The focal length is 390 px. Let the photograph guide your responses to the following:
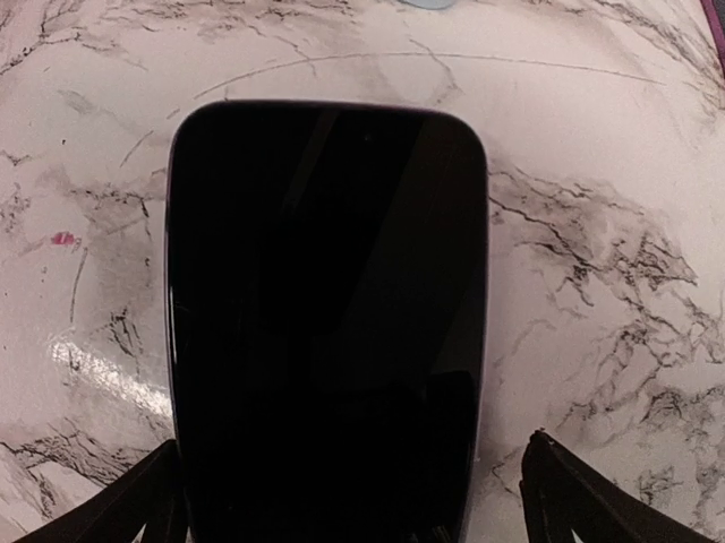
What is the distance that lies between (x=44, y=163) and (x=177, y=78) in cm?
5.2

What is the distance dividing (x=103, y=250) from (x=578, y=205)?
14.5 centimetres

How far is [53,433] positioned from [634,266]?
0.659 feet

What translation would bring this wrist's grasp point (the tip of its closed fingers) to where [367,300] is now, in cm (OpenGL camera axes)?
(0.2, 4.5, 1.0)

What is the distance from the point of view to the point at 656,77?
12.0 cm

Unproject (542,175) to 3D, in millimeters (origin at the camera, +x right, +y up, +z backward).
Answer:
(59, 29, -110)

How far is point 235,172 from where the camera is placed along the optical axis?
0.261 feet

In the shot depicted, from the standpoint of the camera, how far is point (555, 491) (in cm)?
7.4

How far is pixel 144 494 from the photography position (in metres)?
0.07

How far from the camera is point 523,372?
0.10m

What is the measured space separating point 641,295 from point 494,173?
7.0cm

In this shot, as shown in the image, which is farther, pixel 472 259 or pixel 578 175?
pixel 578 175

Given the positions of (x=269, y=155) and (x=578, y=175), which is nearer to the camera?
(x=269, y=155)

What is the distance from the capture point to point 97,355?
0.310 feet

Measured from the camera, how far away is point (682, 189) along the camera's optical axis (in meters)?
0.12

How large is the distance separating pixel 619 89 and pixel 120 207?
179 mm

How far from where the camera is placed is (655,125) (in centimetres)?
11.8

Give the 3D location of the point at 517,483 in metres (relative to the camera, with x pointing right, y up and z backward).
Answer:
(0.052, -0.068, -0.103)

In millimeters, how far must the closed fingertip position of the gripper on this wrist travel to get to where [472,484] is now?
38

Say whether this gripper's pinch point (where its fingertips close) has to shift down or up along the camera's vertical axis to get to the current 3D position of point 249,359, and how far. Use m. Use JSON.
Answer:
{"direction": "up", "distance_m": 0.032}

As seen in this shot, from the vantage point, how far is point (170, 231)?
7.8cm

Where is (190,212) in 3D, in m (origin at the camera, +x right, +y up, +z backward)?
(-0.035, 0.012, -0.078)

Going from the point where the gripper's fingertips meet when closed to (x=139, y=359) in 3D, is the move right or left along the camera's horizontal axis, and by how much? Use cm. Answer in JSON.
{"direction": "left", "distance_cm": 6.0}

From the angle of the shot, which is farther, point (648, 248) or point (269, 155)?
point (648, 248)

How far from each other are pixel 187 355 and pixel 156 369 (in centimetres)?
2.6
